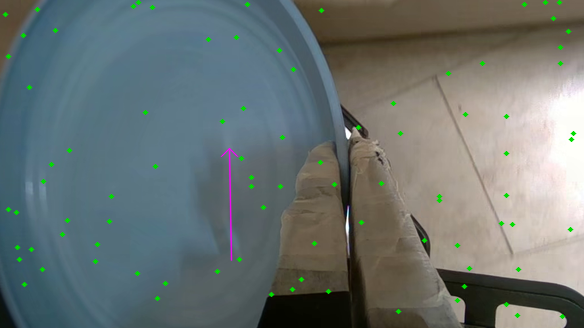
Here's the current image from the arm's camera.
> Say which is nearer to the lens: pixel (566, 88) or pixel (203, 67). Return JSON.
{"result": "pixel (203, 67)"}
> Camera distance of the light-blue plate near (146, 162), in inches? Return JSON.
{"result_in": 7.6}
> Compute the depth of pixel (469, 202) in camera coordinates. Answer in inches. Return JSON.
{"result_in": 24.0}
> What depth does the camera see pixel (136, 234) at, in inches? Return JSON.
{"result_in": 7.6}
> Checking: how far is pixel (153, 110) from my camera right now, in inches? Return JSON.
{"result_in": 7.5}
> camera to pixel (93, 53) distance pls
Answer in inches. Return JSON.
{"result_in": 7.6}
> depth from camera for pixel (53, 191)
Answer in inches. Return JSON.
{"result_in": 8.0}
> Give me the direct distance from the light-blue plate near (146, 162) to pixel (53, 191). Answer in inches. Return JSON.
{"result_in": 2.2}
